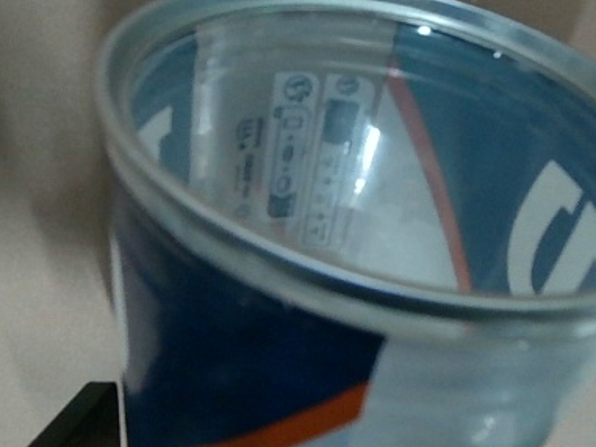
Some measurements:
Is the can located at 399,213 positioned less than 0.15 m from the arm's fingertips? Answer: yes
